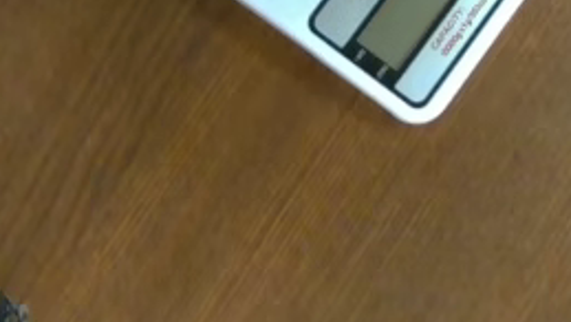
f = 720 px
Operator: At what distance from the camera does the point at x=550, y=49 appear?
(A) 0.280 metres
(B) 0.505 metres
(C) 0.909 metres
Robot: A
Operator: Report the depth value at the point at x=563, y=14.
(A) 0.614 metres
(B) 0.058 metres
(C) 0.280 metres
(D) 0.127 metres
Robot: C
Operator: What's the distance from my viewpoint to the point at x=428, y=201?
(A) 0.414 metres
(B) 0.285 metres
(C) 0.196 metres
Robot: B
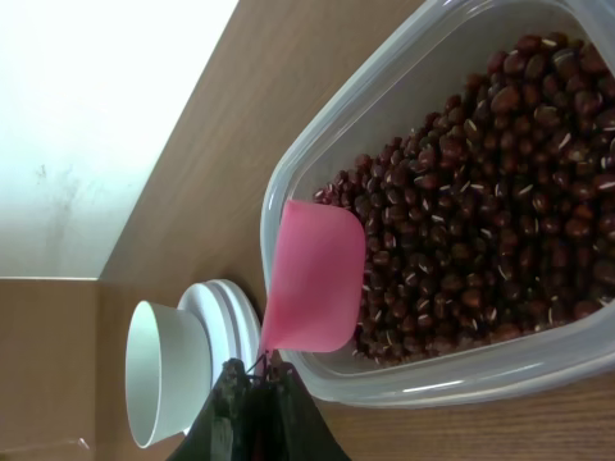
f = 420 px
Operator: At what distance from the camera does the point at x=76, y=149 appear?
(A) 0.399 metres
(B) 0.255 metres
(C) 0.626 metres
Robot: C
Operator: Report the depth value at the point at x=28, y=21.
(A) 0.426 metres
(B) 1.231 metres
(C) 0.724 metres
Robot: A
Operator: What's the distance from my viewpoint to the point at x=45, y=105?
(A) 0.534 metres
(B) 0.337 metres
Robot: A
